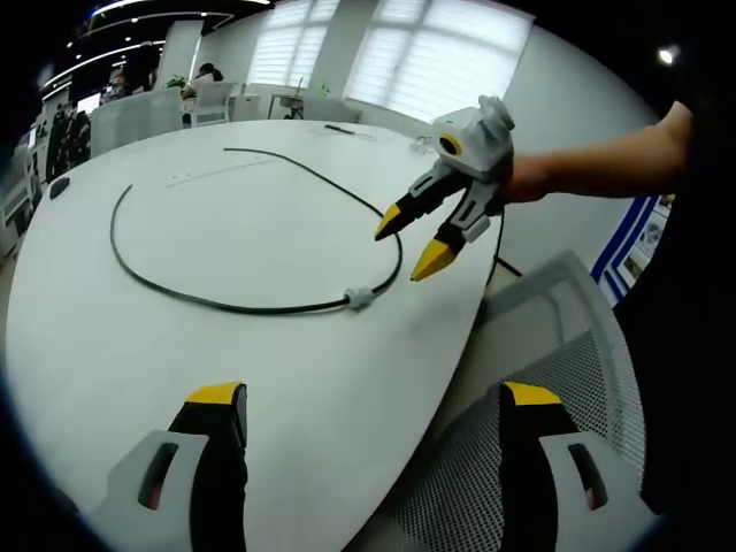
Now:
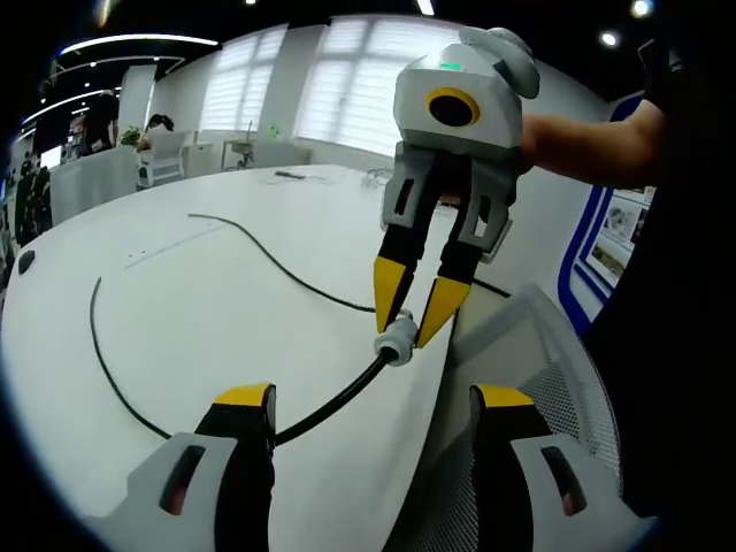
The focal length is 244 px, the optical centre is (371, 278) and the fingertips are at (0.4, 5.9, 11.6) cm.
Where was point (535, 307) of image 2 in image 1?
[573, 272]
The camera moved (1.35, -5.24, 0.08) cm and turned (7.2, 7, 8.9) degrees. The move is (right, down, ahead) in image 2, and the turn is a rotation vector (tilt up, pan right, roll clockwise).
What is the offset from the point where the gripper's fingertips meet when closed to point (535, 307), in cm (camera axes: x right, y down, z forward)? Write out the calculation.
In image 1: (573, 272)
Lens distortion: too large to triangulate
Depth by eye ~ 27.3 cm
Right of the camera ~ 22.0 cm
Down from the camera ~ 3.9 cm
From the fingertips = (right, down, depth) - fingertips = (22.0, 3.9, 27.3) - (0.4, 5.9, 11.6) = (21.6, -2.0, 15.7) cm
Would closing now pinch that exact spot? no
